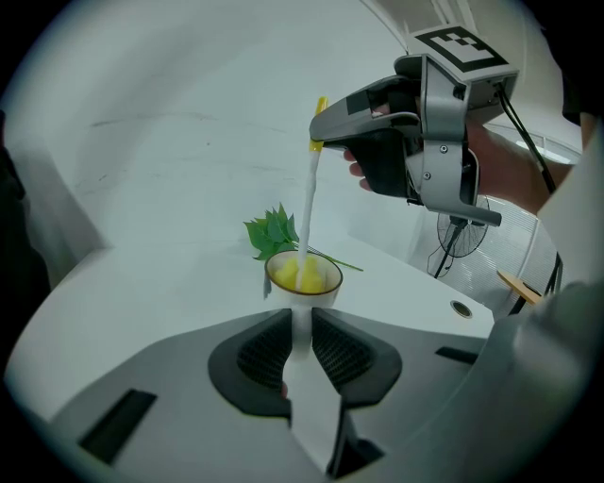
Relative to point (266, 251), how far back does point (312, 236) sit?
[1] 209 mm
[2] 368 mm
[1]
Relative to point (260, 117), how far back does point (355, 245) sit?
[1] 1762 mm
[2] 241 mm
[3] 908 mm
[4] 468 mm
[2]
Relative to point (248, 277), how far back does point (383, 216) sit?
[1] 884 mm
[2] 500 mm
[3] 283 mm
[2]
